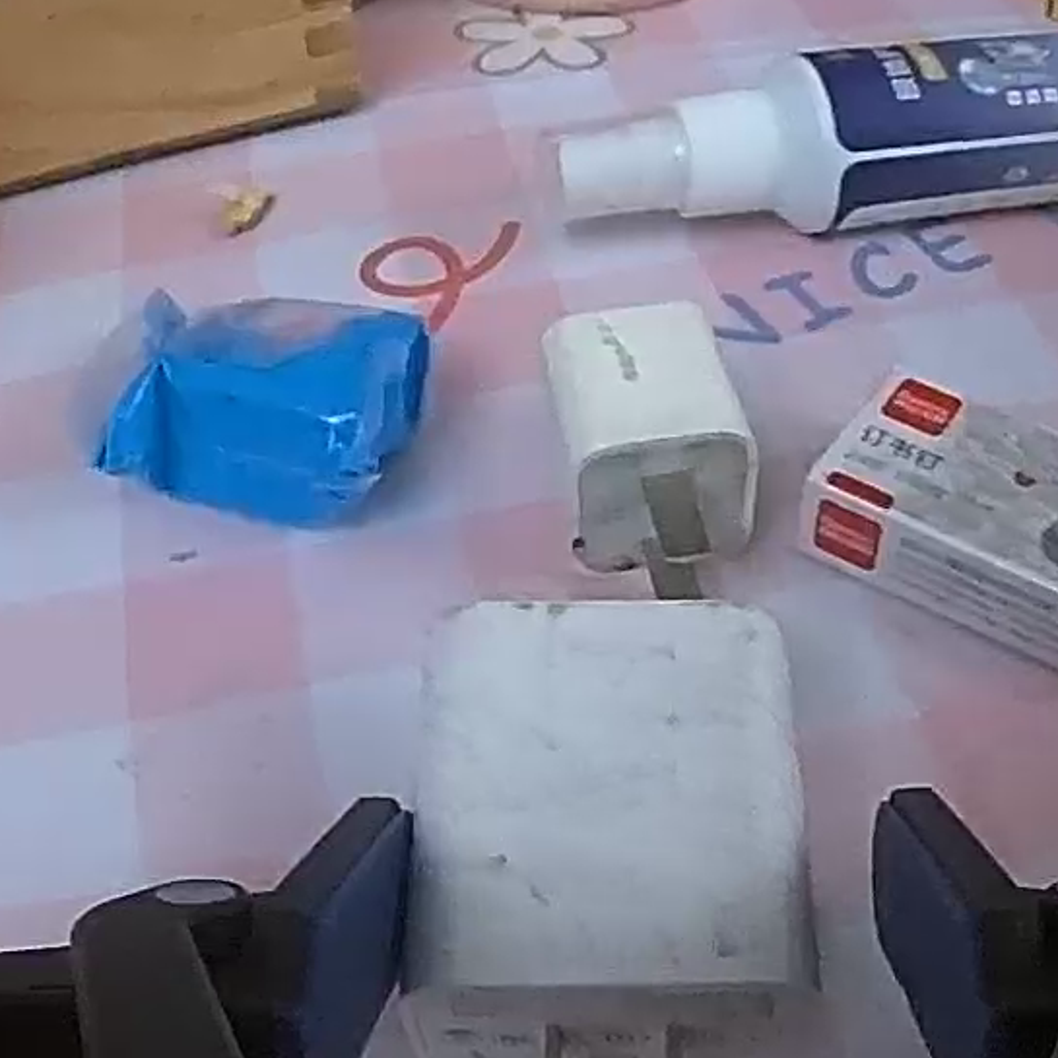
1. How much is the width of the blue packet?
Close to 0.043 m.
